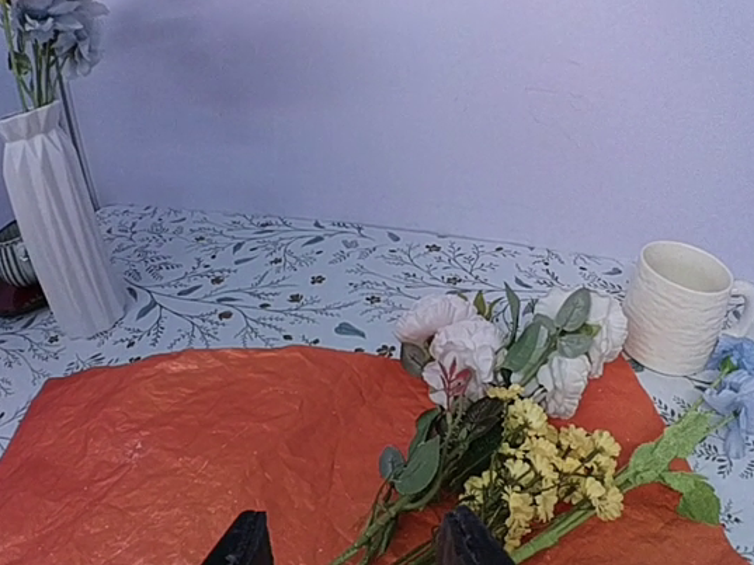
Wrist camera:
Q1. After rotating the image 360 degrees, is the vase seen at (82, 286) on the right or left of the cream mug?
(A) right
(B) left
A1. B

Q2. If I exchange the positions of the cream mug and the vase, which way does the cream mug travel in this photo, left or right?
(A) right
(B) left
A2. B

